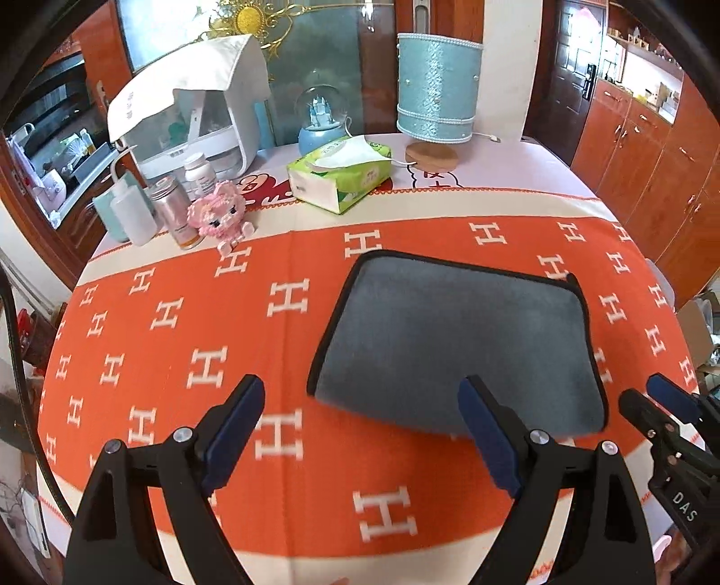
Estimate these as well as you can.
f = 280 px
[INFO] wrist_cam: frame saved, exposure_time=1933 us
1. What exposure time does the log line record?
The log line records an exposure time of 1933 us.
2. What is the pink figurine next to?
The pink figurine is next to a pinkish metallic bottle near the back left of the table.
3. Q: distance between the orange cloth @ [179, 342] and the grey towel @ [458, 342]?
30.3 cm.
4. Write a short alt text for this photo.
Robot grippers reach over a table with an orange patterned cloth and a grey piece of fabric on it.
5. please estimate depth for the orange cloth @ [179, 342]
27.3 cm.
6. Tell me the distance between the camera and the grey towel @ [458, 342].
24.6 cm.
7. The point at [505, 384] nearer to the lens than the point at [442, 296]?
Yes.
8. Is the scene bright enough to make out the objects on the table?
Yes, the scene is well lit and the objects on the table are easy to see.
